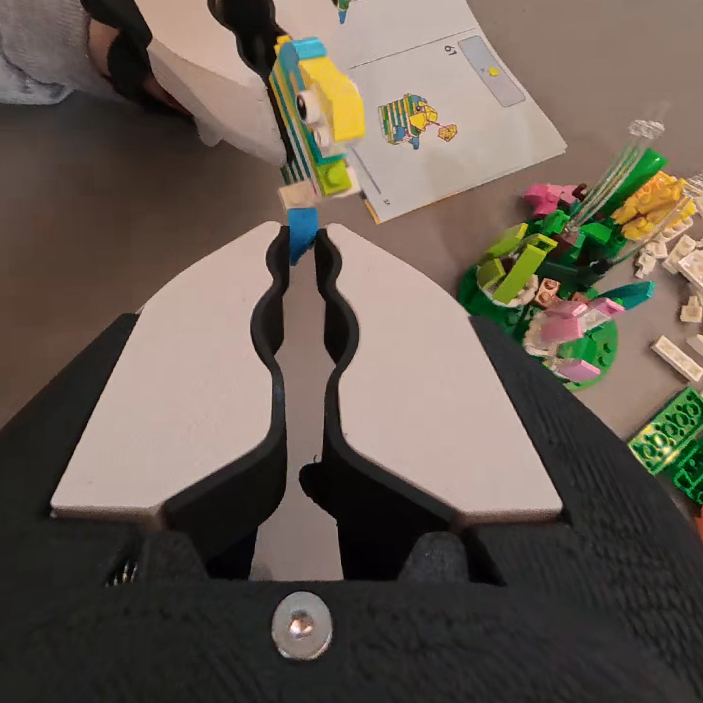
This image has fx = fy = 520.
closer: the spot at (551, 193) or the spot at (190, 301) ... the spot at (190, 301)
shallower of the spot at (183, 479) and the spot at (702, 329) ... the spot at (183, 479)
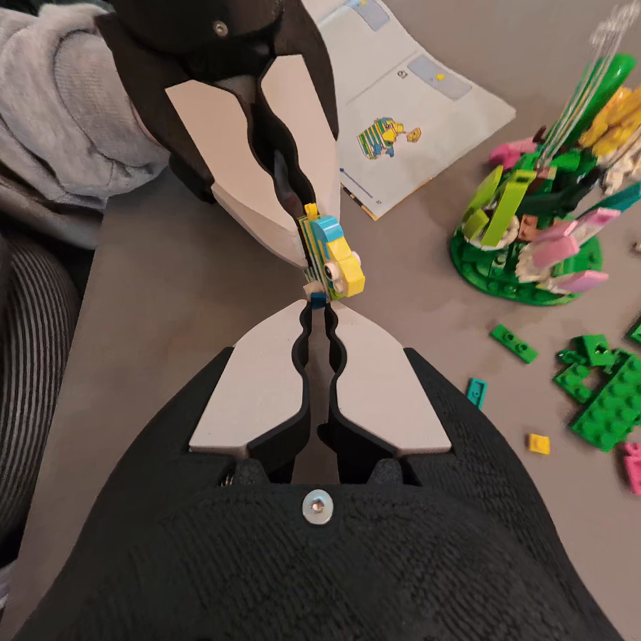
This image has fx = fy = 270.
closer: the spot at (318, 218) or the spot at (447, 182) ... the spot at (318, 218)
shallower of the spot at (271, 382) and the spot at (52, 532) ... the spot at (271, 382)
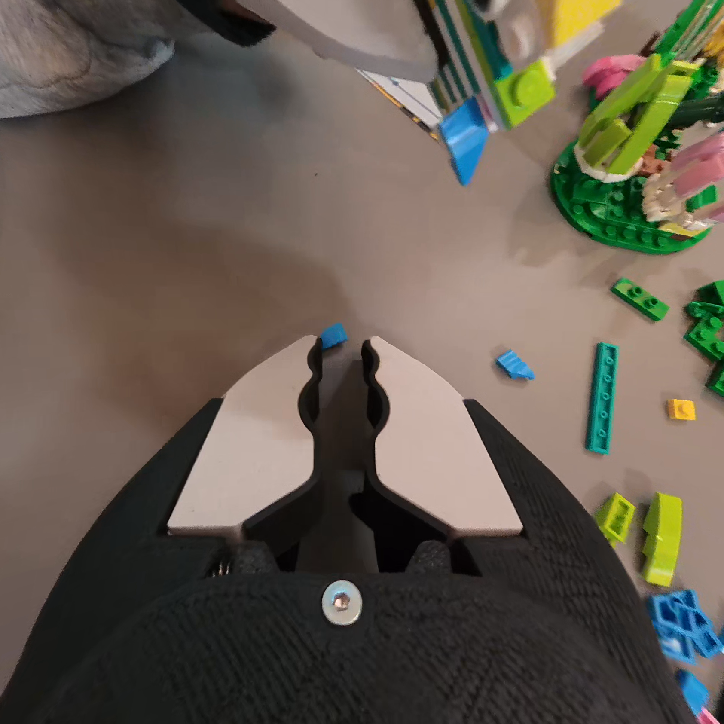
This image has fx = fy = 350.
closer: the spot at (534, 536) or the spot at (697, 256) ... the spot at (534, 536)
shallower of the spot at (404, 60) and the spot at (375, 116) ... the spot at (404, 60)
